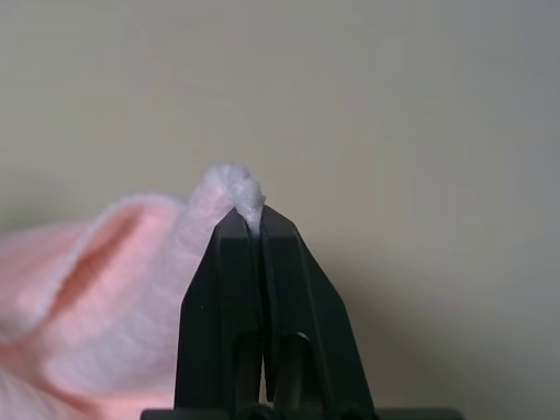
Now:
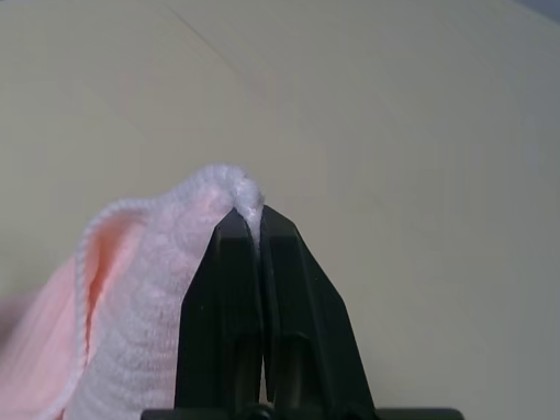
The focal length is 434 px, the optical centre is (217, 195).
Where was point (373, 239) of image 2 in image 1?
[346, 47]
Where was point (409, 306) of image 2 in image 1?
[404, 94]
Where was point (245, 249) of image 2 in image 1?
on the gripper
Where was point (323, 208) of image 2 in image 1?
[282, 39]
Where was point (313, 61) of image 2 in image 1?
out of view
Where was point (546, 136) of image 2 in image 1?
out of view
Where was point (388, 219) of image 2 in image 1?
[356, 23]
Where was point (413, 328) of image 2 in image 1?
[415, 113]
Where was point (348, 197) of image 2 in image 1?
[306, 19]
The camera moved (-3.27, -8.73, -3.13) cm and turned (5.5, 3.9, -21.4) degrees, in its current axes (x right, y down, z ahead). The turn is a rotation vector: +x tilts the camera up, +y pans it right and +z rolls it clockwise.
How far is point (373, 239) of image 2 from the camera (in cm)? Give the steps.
In image 1: (346, 47)
Lens distortion: small
Corrected for the turn = (346, 47) rotated by (-5.5, -3.9, 21.4) degrees = (348, 143)
Disparity in y = 143 - 239 = -96 px
Pixels from centre = 143 - 195 = -52 px
Depth = (focal length · move down - pixels from centre · move ahead) / disparity = (434 · (-8.73) - (-52) · (-3.13)) / (-96) = (-3788.82 - 162.76) / (-96) = -3951.58 / (-96) = 41.2 cm
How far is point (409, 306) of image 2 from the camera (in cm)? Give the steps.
In image 1: (404, 94)
Lens distortion: small
Corrected for the turn = (404, 94) rotated by (-5.5, -3.9, 21.4) degrees = (384, 205)
Disparity in y = 205 - 306 = -101 px
Pixels from centre = 205 - 195 = 10 px
Depth = (focal length · move down - pixels from centre · move ahead) / disparity = (434 · (-8.73) - 10 · (-3.13)) / (-101) = (-3788.82 - (-31.3)) / (-101) = -3757.52 / (-101) = 37.2 cm
